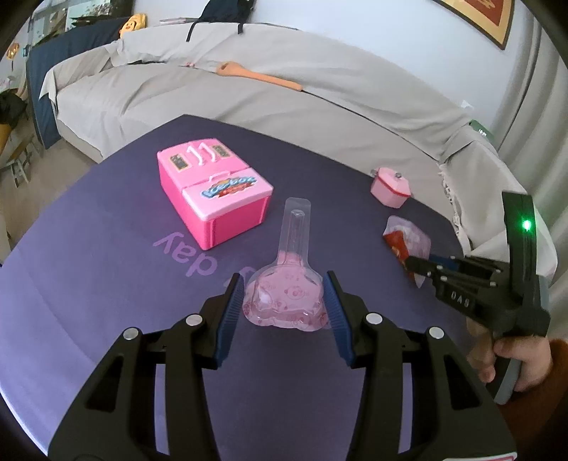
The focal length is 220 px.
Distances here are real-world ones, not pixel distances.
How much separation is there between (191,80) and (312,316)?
94.9 centimetres

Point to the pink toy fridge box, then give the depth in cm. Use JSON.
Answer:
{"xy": [215, 192], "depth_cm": 16.8}

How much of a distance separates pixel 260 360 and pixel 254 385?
0.020 m

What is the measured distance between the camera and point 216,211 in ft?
0.517

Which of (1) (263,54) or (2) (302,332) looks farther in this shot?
(1) (263,54)

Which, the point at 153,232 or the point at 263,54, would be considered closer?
the point at 153,232

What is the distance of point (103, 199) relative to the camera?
0.183m

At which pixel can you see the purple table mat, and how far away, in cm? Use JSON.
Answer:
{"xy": [107, 301], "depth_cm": 12.2}

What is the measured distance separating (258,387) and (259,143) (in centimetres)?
33.3

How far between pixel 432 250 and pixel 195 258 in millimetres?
316

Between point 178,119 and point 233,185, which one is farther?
point 178,119

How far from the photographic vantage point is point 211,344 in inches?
2.62

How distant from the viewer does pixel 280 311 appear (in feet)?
0.389

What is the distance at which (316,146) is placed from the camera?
45.4cm

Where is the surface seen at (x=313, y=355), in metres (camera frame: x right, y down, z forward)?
(0.024, 0.098, 0.143)

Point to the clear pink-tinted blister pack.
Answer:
(284, 301)

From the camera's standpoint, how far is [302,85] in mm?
779

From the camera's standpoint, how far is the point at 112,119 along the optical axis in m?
0.502

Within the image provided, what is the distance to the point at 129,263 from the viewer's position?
0.496ft

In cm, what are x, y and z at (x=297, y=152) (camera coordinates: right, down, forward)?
(2.7, -12.5, 35.1)
